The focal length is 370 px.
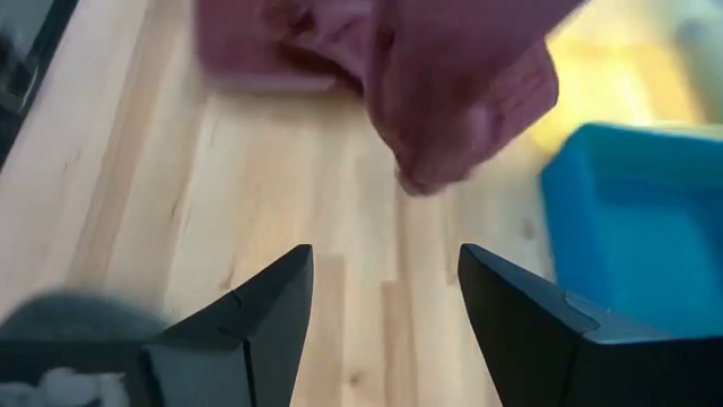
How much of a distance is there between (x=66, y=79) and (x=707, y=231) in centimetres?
64.3

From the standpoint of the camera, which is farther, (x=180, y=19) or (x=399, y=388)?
(x=180, y=19)

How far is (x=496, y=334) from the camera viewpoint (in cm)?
8.4

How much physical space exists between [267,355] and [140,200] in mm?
282

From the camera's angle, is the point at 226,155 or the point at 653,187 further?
the point at 653,187

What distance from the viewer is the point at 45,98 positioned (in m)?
0.32

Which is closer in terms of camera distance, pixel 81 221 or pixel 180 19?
pixel 81 221

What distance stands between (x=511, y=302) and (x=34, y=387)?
76 millimetres

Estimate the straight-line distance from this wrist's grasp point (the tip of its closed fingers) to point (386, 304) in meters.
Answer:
0.20

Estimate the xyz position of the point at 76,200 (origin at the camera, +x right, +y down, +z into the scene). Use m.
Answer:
(-0.224, -0.003, 0.288)

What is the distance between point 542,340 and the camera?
6.7 cm

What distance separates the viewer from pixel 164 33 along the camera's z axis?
36.6 cm

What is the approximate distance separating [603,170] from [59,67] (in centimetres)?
53.5

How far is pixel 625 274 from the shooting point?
13.55 inches

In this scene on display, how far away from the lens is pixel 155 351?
0.04 m

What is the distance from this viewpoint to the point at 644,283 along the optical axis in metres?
0.34

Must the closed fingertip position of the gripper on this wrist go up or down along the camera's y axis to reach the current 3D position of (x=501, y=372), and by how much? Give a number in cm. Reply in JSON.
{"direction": "down", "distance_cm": 2.0}

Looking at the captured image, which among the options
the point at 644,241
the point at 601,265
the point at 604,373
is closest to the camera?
the point at 604,373

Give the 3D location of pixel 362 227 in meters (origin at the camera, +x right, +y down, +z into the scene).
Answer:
(0.002, 0.021, 0.319)

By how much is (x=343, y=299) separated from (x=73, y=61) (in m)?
0.33

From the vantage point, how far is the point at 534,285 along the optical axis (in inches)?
3.01

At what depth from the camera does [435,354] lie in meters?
0.29

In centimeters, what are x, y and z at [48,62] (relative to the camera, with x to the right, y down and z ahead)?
(-28.1, -12.7, 32.8)

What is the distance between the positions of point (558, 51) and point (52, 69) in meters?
0.54

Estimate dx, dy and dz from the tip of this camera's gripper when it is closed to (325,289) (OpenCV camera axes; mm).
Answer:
(-38, 50, 185)

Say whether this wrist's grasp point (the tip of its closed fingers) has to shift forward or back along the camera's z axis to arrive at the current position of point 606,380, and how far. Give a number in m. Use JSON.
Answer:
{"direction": "back", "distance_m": 0.057}

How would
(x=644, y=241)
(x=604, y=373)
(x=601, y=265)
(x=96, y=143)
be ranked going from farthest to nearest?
(x=644, y=241), (x=96, y=143), (x=601, y=265), (x=604, y=373)
